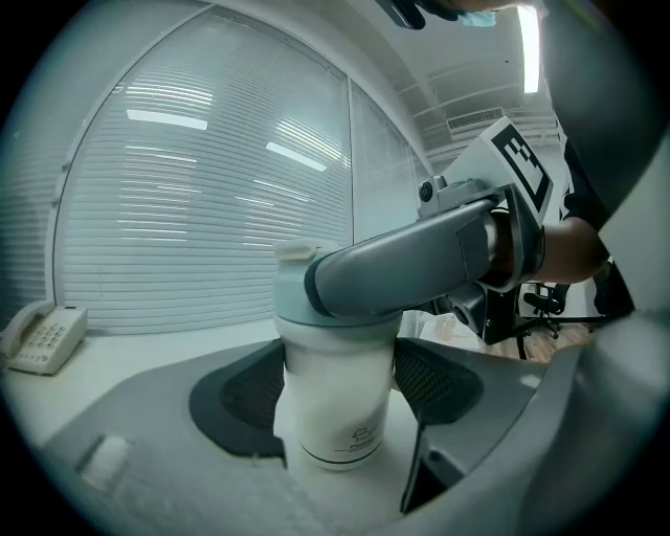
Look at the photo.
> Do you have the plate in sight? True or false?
False
> Quick one: depth of the spot at (322, 357)? Give it in centimetres. No need to be exact. Tell me briefly.
Roughly 7 centimeters from the viewpoint.
> Tell me which of the spot at (393, 196) and the blinds @ (210, 209) is more distant from the lens. Answer in a sentence.
The spot at (393, 196) is farther.
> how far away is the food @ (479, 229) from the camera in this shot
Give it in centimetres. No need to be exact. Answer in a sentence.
I don't see the food anywhere in the frame.
